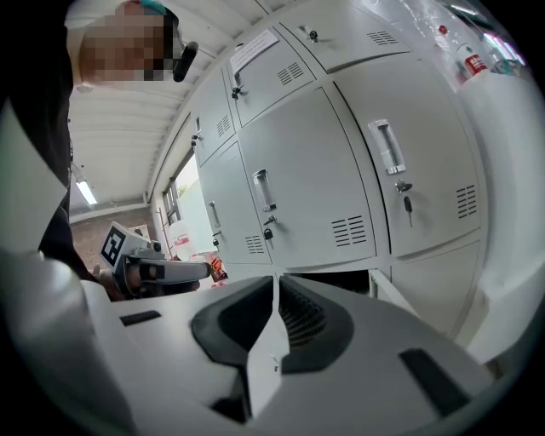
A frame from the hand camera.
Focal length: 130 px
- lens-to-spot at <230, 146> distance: 0.401m
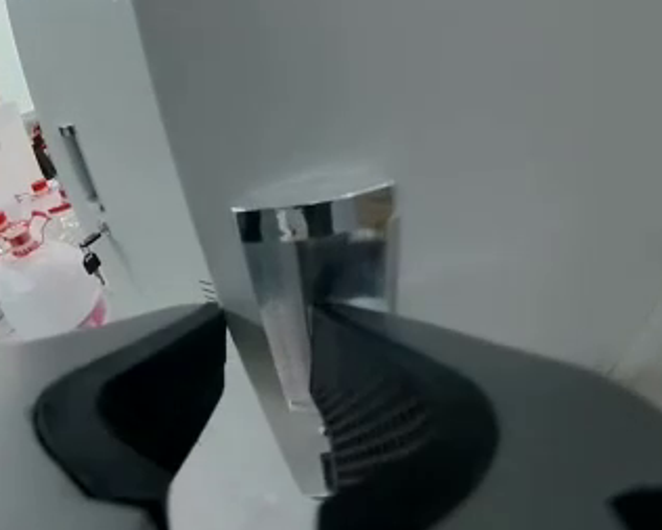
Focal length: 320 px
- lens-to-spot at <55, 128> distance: 0.236m
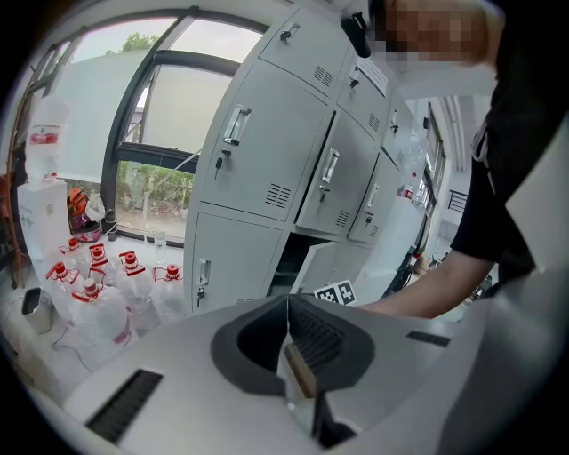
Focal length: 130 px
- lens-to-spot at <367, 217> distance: 0.534m
